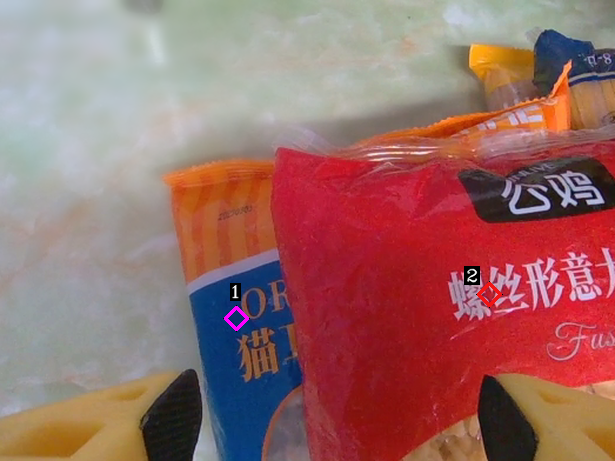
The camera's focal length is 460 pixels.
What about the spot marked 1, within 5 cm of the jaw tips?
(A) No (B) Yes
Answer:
(A) No
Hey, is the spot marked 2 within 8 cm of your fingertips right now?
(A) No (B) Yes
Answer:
(B) Yes
